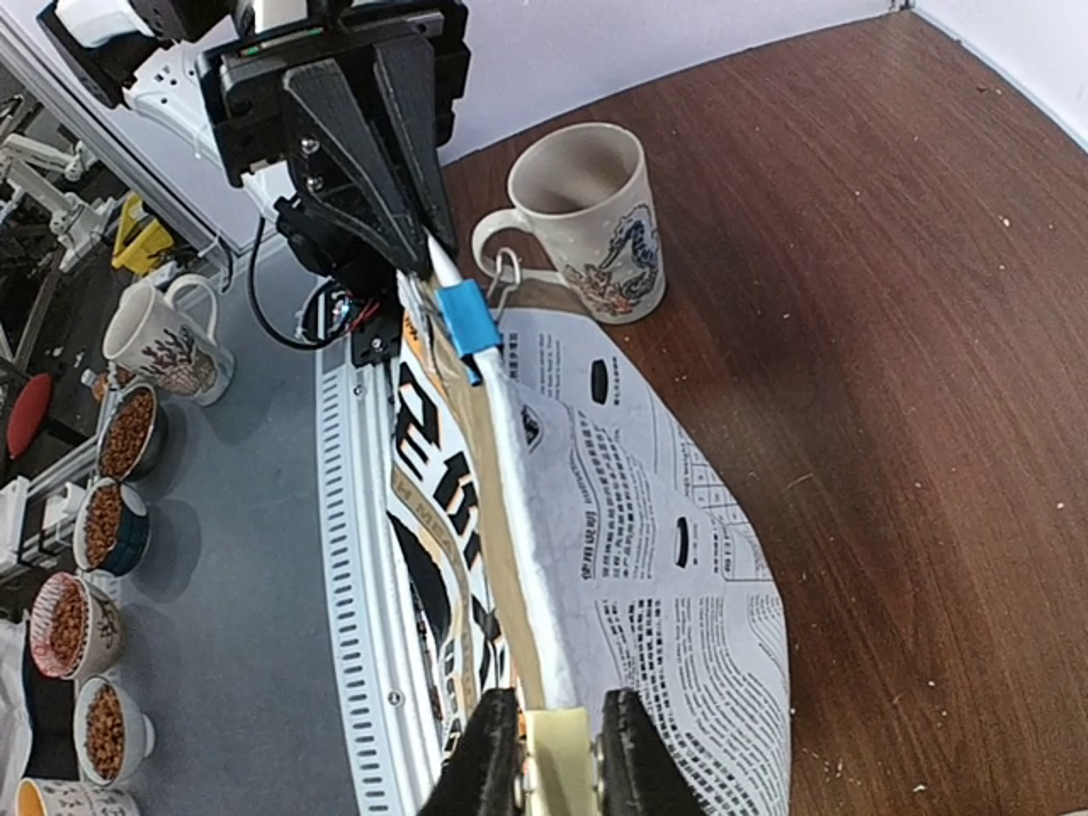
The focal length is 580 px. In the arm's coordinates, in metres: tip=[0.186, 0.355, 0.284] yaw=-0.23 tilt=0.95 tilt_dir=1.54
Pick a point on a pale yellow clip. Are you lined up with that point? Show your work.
Pale yellow clip: pixel (556, 745)
Going straight down, the gripper lands at: (562, 713)
Error right in the image ≈ -0.001 m
Error up in the image ≈ -0.006 m
Image right, in the arm's axes = (cos(yaw), sin(yaw)) = (cos(-0.23), sin(-0.23)) = (0.974, -0.228)
Image up, in the arm's axes = (-sin(yaw), cos(yaw)) = (0.228, 0.974)
Move = error right × image right + error up × image up = -0.001 × (0.974, -0.228) + (-0.006) × (0.228, 0.974) = (-0.002, -0.006) m
Goal = tip + move = (0.186, 0.355) + (-0.002, -0.006) = (0.184, 0.349) m
Distance to move = √((-0.002)² + (-0.006)²) = 0.006 m
Lined up (within 0.02 m)? 0.006 < 0.02, so yes
